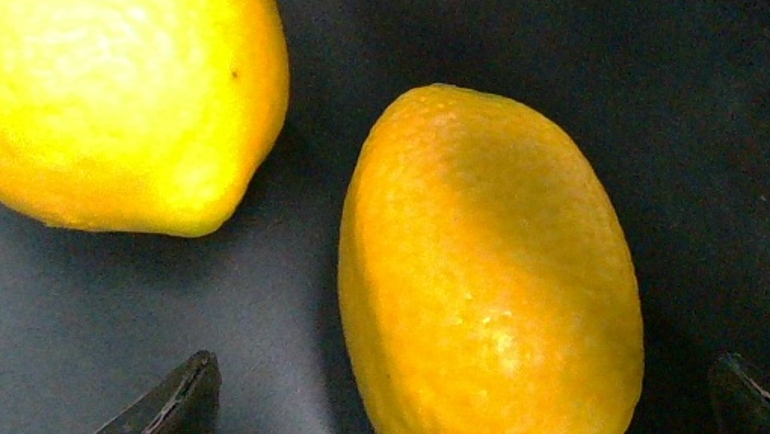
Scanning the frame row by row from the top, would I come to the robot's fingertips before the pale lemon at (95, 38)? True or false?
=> false
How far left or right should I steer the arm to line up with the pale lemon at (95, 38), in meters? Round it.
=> left by 0.05 meters
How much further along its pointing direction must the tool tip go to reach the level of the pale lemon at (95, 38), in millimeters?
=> approx. 14 millimeters
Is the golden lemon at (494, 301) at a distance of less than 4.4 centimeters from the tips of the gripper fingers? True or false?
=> true
